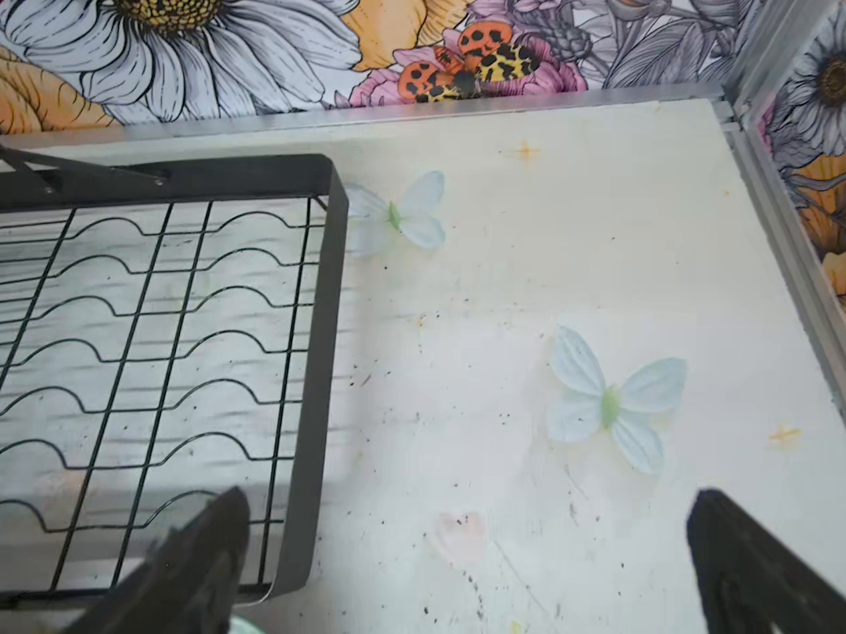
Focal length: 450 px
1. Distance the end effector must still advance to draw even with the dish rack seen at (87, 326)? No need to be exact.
The dish rack seen at (87, 326): 0.24m.
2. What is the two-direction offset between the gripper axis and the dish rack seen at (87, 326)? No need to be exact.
The gripper should go 0.30m to the left and 0.12m down.
